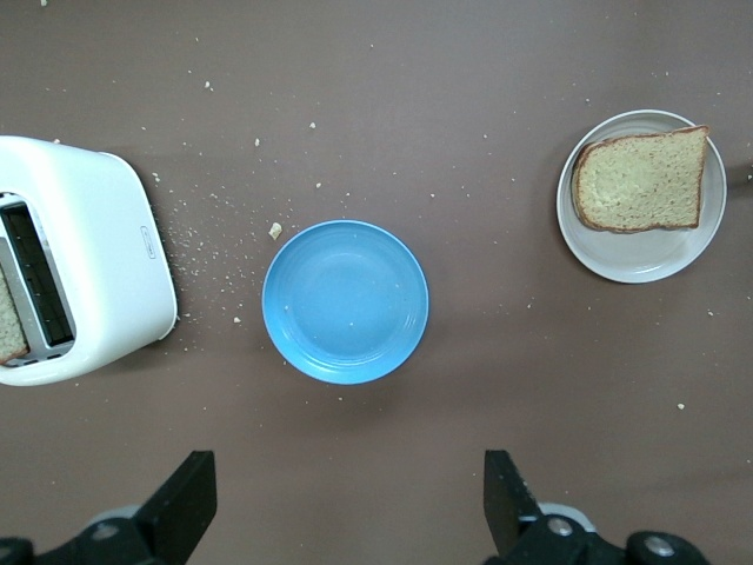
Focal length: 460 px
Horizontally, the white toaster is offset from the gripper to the left.
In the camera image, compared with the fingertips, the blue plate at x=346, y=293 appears higher.
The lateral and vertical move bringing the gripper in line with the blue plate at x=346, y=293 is 3 cm to the left and 2 cm up.
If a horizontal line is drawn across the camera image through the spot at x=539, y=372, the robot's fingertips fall below it.
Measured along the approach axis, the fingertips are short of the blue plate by 40 cm.
